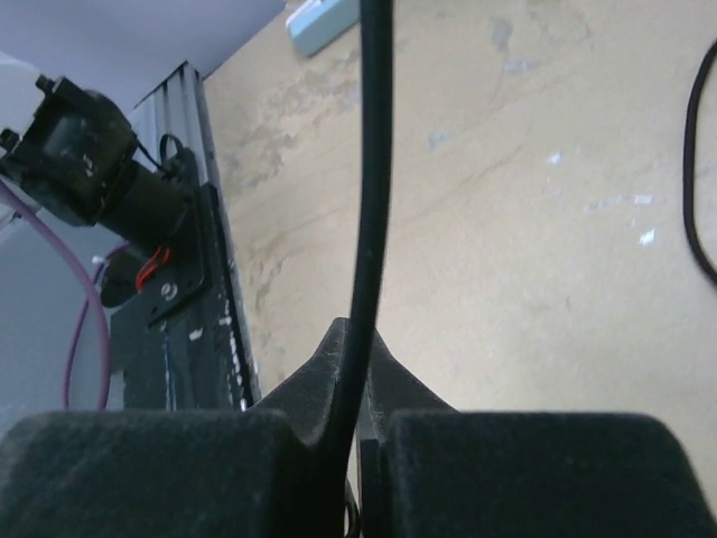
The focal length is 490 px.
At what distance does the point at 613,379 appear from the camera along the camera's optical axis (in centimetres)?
20.7

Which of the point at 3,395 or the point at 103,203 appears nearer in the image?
the point at 103,203

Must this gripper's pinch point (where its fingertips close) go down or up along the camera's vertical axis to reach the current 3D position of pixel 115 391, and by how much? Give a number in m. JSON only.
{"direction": "down", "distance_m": 0.081}

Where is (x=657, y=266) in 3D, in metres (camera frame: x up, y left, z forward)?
(0.001, -0.135, 0.219)

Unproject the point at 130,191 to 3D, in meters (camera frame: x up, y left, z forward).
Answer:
(0.063, 0.185, 0.392)

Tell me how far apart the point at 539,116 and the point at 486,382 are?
6.51 inches

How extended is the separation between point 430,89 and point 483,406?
235 mm

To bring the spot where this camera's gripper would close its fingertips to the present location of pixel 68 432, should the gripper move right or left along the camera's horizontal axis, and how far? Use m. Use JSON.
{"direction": "left", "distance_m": 0.018}

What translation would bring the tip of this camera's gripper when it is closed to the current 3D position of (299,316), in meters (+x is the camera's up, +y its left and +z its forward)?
(-0.014, 0.037, 0.175)

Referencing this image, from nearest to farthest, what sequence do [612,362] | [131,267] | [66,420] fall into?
[66,420] < [612,362] < [131,267]

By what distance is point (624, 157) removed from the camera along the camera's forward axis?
0.824ft

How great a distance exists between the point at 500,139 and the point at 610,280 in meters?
0.118

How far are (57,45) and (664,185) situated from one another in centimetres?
65.6

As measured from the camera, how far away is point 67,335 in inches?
18.45

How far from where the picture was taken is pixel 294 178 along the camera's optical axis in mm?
399

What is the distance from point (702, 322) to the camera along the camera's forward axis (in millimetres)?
199

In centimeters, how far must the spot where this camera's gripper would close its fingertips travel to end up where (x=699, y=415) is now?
14.3

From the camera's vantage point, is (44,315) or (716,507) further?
(44,315)

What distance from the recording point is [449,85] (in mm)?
350

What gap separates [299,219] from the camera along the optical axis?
0.372 m

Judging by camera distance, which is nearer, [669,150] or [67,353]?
[669,150]

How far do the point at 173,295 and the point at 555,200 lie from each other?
0.294 metres

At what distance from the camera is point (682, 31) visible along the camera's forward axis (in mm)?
268

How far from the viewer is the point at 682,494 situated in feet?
0.101

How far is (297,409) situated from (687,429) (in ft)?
0.581

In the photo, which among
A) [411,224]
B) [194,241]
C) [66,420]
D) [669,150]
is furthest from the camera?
[194,241]

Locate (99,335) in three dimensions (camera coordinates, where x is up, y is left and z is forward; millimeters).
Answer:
(-59, 231, 428)
